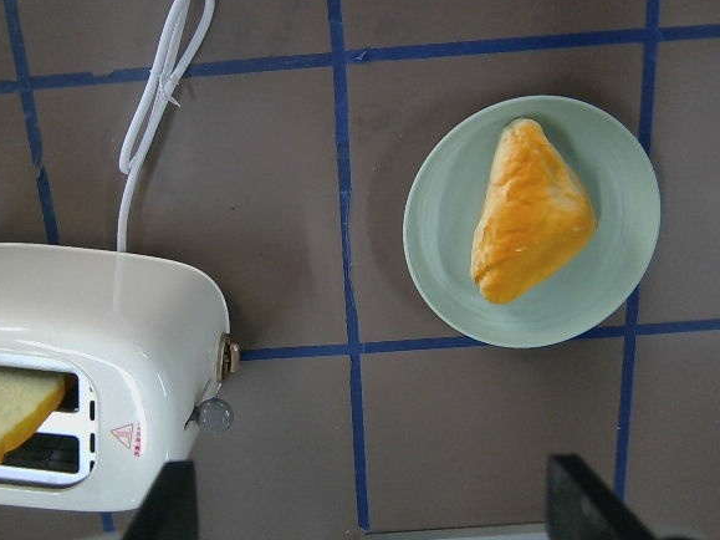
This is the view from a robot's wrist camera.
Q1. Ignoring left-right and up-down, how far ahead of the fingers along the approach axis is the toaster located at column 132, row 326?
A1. That'd be 197 millimeters.

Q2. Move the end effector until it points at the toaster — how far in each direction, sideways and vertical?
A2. Adjust 132 millimeters to the left and 0 millimeters up.

